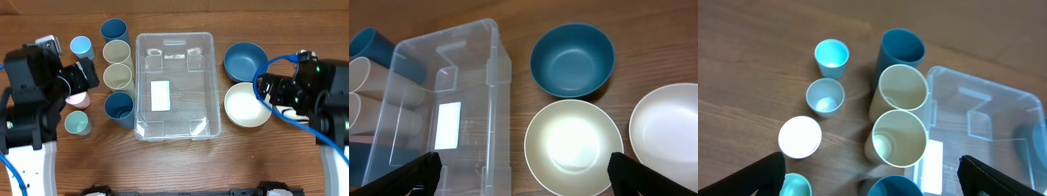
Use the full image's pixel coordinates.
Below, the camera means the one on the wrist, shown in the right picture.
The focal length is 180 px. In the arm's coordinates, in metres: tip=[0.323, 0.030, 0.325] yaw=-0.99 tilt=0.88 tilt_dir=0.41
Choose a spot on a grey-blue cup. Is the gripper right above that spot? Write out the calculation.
Grey-blue cup: pixel (825, 97)
Spot straight below the gripper: (841, 170)
Error right in the picture ≈ -0.053 m
Error up in the picture ≈ 0.167 m
Picture right, in the arm's axes = (cos(yaw), sin(yaw)) = (cos(-0.99), sin(-0.99)) = (0.549, -0.836)
Picture up, in the arm's axes = (-sin(yaw), cos(yaw)) = (0.836, 0.549)
Move = error right * picture right + error up * picture up = -0.053 * (0.549, -0.836) + 0.167 * (0.836, 0.549) = (0.111, 0.136) m
Target = tip + move = (0.323, 0.030) + (0.111, 0.136) = (0.434, 0.166) m
Length of the move = sqrt(0.111^2 + 0.136^2) = 0.176 m
Lined up (within 0.02 m)? 0.176 >= 0.02, so no
